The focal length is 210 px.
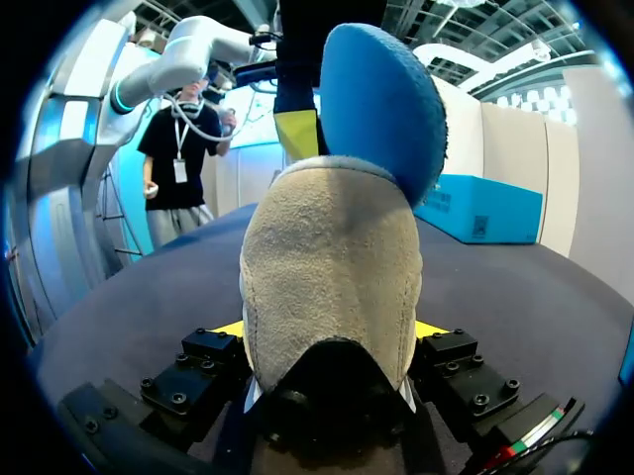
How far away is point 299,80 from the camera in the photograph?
0.362 feet

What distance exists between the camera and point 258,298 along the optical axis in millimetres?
69

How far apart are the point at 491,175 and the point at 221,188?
2.782 meters

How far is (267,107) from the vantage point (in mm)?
1507

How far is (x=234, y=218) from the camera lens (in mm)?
598

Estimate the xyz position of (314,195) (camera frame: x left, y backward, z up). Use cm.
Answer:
(0.5, -6.9, 1.6)

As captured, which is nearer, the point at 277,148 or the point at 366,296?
the point at 366,296

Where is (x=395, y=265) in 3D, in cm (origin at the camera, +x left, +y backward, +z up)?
(-2.2, -7.0, -0.8)

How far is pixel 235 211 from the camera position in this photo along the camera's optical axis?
2.325 ft

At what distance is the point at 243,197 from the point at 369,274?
2.104 meters

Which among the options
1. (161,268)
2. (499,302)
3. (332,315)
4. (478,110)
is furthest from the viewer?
(478,110)

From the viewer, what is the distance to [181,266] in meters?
0.260

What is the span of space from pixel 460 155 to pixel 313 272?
2.051m

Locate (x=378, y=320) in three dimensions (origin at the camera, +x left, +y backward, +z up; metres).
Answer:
(-0.016, -0.067, -0.026)

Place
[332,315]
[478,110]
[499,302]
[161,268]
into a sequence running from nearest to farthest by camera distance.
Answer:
1. [332,315]
2. [499,302]
3. [161,268]
4. [478,110]

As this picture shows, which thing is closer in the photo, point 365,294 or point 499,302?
point 365,294

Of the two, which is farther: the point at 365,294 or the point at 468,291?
the point at 468,291

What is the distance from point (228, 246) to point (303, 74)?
1.039 ft

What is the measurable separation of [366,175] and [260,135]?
192.7 cm

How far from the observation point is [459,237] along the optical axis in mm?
390

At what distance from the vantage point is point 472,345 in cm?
6.8

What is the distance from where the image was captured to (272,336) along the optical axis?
6.6cm

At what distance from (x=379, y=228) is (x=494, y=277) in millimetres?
276
